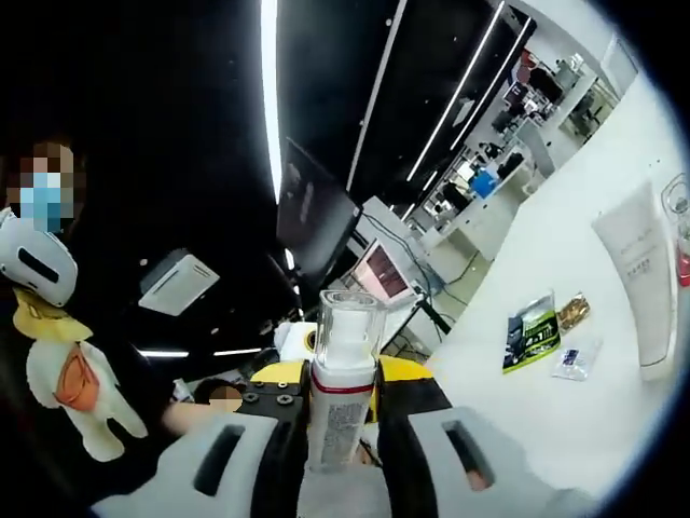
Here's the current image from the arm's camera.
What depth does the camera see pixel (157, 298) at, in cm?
About 214.7 cm.
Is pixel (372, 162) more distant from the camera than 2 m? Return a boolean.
true
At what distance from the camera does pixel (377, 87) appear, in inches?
Pixel (377, 87) sits about 92.3 in away.
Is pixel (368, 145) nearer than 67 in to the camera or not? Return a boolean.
false
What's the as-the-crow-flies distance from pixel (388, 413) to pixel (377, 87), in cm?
My estimate is 327.5 cm.
